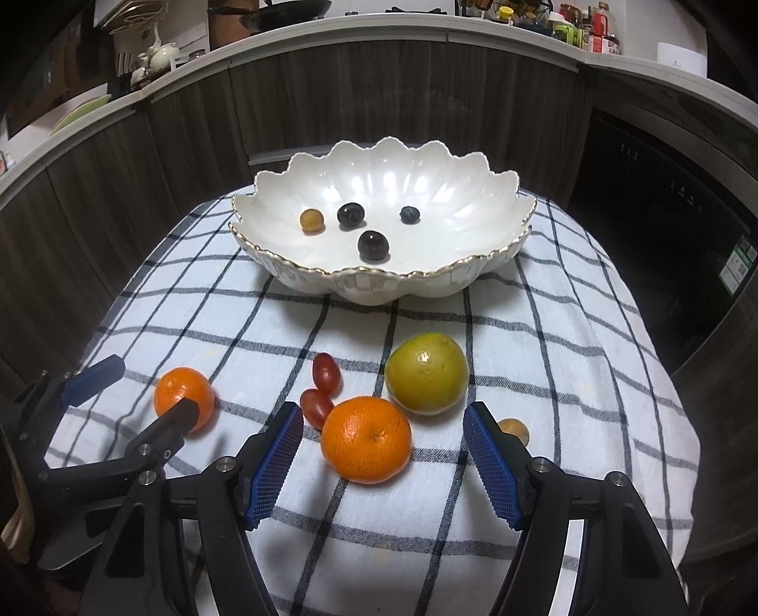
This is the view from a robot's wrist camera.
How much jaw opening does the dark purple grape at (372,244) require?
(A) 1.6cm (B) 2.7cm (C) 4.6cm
B
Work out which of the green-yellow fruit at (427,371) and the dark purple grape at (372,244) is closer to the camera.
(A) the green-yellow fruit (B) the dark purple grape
A
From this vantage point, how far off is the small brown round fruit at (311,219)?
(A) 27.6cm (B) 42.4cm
A
